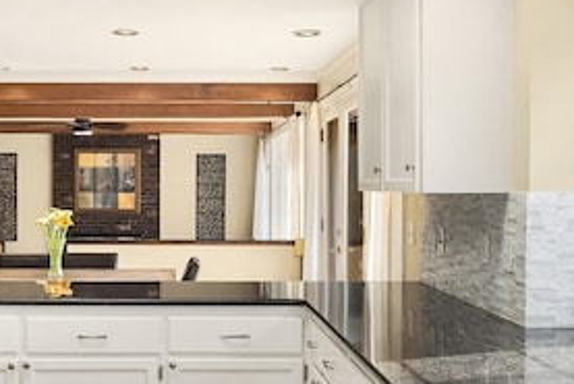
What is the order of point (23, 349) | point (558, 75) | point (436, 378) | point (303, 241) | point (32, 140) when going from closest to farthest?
point (436, 378) < point (558, 75) < point (23, 349) < point (303, 241) < point (32, 140)

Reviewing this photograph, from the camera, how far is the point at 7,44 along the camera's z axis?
20.8ft

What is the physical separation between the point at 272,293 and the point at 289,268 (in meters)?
6.24

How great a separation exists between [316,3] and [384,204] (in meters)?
1.13

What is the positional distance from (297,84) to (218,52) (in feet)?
4.60

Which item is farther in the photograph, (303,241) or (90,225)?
(90,225)

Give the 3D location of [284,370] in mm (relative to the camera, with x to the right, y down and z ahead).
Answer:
(-9, 699, 3940)

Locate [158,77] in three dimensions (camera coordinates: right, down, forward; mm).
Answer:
(-1011, -891, 7924)

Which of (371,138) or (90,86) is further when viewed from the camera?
(90,86)

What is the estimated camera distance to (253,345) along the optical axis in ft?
12.9

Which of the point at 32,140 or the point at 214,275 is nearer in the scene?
the point at 214,275

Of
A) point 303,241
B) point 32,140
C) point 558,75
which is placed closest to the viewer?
point 558,75

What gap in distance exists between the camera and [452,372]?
231 cm

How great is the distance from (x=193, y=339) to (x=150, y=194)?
37.3 ft

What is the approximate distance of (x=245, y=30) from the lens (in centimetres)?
586

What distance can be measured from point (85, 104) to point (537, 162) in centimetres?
651

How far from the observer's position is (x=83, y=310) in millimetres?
3852

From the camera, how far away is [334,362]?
317 centimetres

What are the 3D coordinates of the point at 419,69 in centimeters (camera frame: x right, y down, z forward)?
(43, -40, 341)

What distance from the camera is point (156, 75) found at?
7.86 meters

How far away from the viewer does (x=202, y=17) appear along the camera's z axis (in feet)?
17.9

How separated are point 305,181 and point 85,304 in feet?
17.7

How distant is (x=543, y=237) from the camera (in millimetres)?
3219
